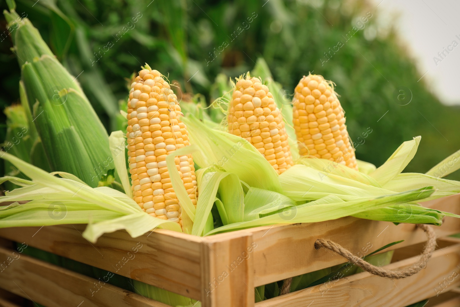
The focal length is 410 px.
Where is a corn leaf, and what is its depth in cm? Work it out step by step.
Position in the image: (331, 210)
Opposite edges: (206, 234), (432, 192)
Apparent size = √((432 − 206)² + (234 − 192)²) = 230 px
Real size ≈ 17.8 cm
Distance = focal length × real size / apparent size = 410 × 17.8 / 230 = 31.7 cm
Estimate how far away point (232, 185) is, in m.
0.349
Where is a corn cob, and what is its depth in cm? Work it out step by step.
Position in the image: (155, 146)
Opposite edges: (147, 66), (165, 219)
Apparent size = √((165 − 147)² + (219 − 66)²) = 154 px
Real size ≈ 13.3 cm
Distance = focal length × real size / apparent size = 410 × 13.3 / 154 = 35.4 cm
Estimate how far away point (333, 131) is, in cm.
41.6
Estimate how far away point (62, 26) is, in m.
0.597
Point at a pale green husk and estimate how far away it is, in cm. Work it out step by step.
Position in the image: (59, 107)
Opposite edges: (10, 10), (96, 186)
Apparent size = √((96 − 10)² + (186 − 10)²) = 196 px
Real size ≈ 20.5 cm
Distance = focal length × real size / apparent size = 410 × 20.5 / 196 = 42.9 cm
